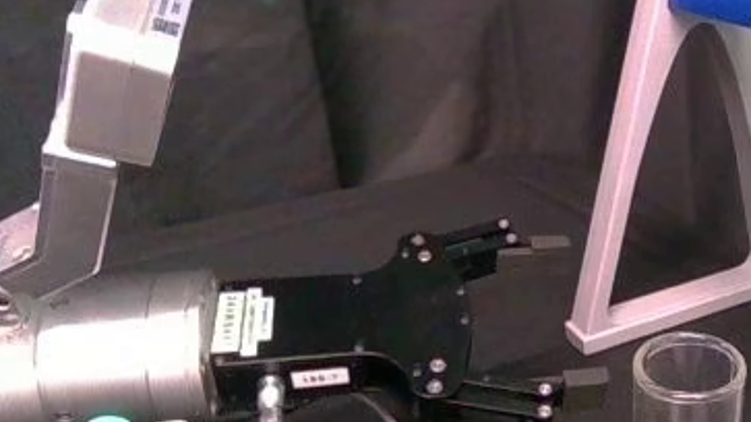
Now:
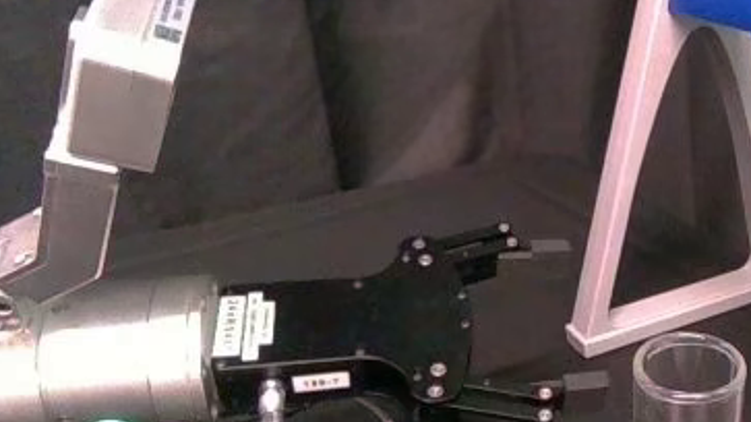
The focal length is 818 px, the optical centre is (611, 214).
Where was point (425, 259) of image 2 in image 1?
[424, 255]
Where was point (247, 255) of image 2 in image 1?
[246, 251]
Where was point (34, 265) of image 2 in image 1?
[31, 260]
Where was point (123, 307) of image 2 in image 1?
[121, 302]
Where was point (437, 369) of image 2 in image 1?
[436, 364]
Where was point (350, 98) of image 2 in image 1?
[350, 95]
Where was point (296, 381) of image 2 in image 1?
[295, 377]
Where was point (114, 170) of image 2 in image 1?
[112, 164]
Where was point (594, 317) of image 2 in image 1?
[594, 314]
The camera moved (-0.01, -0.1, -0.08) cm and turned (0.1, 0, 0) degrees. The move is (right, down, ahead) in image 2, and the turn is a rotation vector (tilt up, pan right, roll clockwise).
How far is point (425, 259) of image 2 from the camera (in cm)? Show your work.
In image 1: (424, 255)
Lens distortion: small
Corrected for the turn = (424, 255) rotated by (-0.1, 0, 0) degrees = (424, 256)
Disparity in y = 256 − 259 = -3 px, too small to triangulate
Estimated depth ≈ 35.3 cm
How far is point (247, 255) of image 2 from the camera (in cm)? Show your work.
In image 1: (246, 251)
Lens distortion: small
Corrected for the turn = (246, 251) rotated by (-0.1, 0, 0) degrees = (246, 252)
Disparity in y = 252 − 255 = -3 px, too small to triangulate
Estimated depth ≈ 62.4 cm
